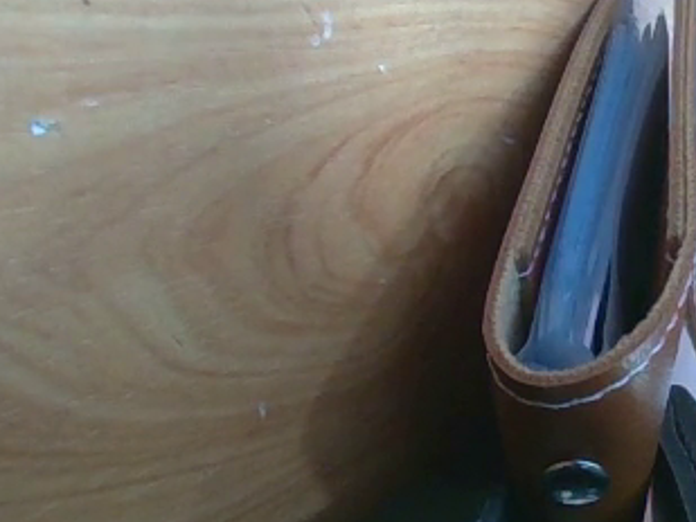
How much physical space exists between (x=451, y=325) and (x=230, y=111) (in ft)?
0.159

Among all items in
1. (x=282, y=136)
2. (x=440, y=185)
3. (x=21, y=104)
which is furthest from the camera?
(x=440, y=185)

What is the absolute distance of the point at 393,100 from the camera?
9.9cm

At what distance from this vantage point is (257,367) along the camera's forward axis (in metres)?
0.093

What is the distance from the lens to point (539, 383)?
0.292 feet

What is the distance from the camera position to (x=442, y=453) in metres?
0.127

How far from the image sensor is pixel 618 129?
0.117 meters

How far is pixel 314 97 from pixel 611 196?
1.59 inches

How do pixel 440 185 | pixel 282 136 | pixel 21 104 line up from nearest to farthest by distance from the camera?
pixel 21 104, pixel 282 136, pixel 440 185

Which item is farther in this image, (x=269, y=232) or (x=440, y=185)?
(x=440, y=185)

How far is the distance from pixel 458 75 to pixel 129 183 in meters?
0.044

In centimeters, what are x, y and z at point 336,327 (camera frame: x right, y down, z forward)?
(-0.1, 0.7, 10.1)

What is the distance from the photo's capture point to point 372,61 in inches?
3.73

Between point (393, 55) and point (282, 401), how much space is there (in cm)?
3.5

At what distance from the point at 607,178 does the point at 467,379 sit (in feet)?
0.110

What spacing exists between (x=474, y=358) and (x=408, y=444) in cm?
1.5

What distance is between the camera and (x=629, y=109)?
121 mm

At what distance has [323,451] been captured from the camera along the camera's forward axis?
0.104 metres

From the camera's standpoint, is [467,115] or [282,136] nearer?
[282,136]

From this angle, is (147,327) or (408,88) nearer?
(147,327)

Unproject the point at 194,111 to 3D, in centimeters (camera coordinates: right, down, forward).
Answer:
(-1.1, -1.1, 7.9)

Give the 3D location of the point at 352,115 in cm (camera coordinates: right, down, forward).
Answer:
(0.1, -1.4, 9.5)

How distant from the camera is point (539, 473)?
9.9cm
